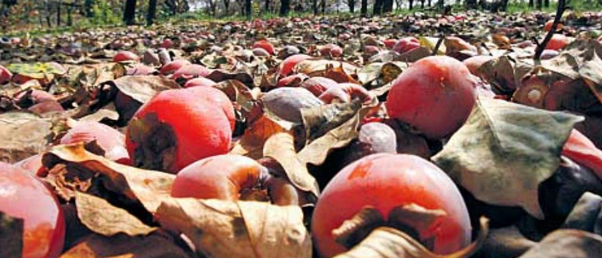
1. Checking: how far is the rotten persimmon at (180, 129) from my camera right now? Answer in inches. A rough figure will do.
27 in
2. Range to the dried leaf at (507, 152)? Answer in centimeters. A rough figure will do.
63 cm
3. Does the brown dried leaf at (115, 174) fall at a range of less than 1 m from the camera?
yep
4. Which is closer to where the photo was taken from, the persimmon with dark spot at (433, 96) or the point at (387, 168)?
the point at (387, 168)
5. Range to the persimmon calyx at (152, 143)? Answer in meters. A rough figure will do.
0.71 m
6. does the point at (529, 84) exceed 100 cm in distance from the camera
nope
